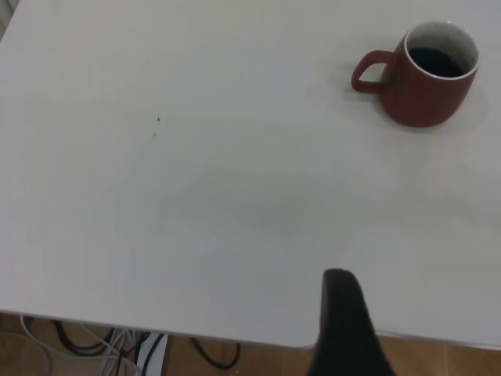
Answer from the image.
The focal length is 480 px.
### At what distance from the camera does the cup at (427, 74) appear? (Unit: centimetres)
47.6 centimetres

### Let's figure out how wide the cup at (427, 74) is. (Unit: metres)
0.090 metres

